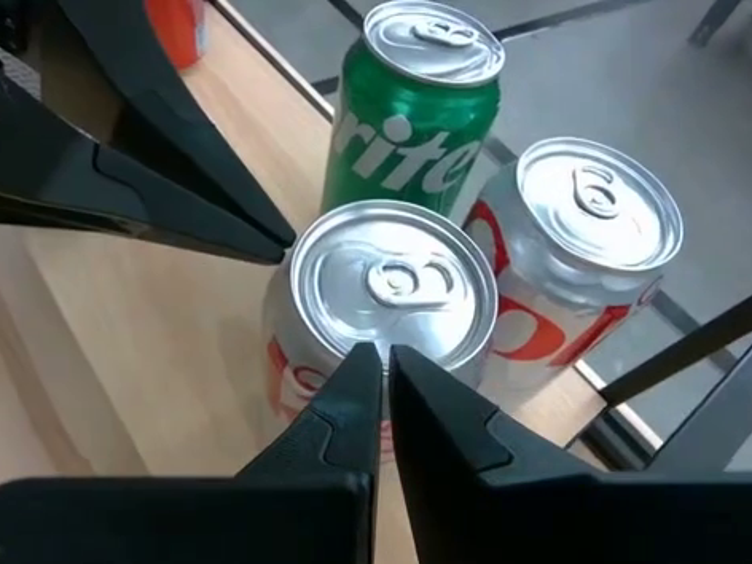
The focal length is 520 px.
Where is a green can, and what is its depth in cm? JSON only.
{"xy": [424, 61], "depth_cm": 18.5}
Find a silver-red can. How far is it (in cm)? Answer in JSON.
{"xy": [574, 222], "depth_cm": 15.3}
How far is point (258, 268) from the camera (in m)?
0.275
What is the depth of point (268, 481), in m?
0.037
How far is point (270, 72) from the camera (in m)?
0.368
